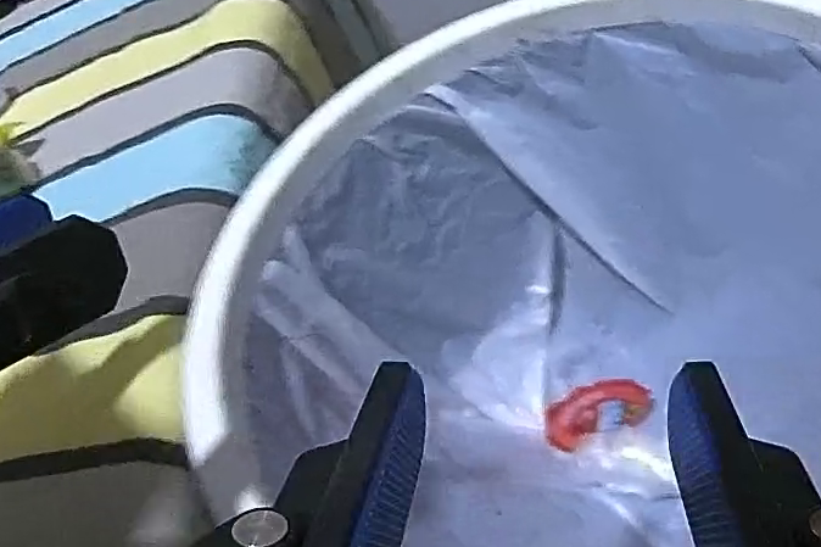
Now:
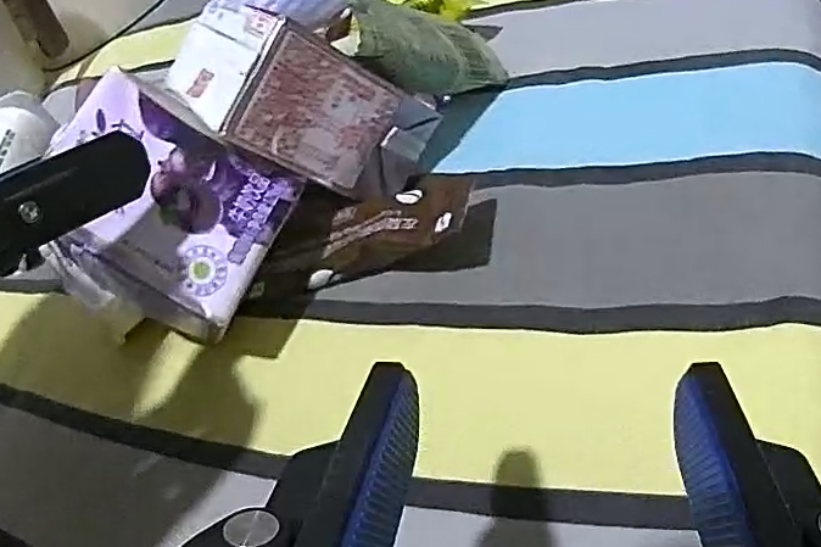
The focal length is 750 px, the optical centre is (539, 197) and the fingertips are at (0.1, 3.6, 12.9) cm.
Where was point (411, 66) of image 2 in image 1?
out of view
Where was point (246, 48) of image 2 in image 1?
out of view
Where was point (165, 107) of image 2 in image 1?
out of view
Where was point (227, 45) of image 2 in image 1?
out of view
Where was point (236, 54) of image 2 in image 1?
out of view
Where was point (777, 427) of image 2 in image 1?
[138, 413]
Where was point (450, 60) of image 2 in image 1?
out of view
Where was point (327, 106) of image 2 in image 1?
out of view
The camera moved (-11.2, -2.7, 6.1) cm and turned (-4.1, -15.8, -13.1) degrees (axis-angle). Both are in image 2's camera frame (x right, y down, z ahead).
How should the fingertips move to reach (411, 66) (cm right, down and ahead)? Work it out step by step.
Same point in image 1: out of view, so can't triangulate
Depth ≈ 20.6 cm
Right of the camera = (x - centre x) · depth / focal length = (411 - 539) · 20.6 / 750 = -3.5 cm
Down from the camera = (y - centre y) · depth / focal length = (66 - 197) · 20.6 / 750 = -3.6 cm
Offset = (right, down, depth) - fingertips = (-3.5, -3.6, 20.6) - (0.1, 3.6, 12.9) = (-3.6, -7.2, 7.7) cm
Between the fingers? no
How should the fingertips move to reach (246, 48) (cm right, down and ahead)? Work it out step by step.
Same point in image 1: out of view, so can't triangulate
Depth ≈ 17.2 cm
Right of the camera ≈ -7.2 cm
Down from the camera ≈ -3.7 cm
Offset = (right, down, depth) - fingertips = (-7.2, -3.7, 17.2) - (0.1, 3.6, 12.9) = (-7.3, -7.3, 4.3) cm
Between the fingers? no
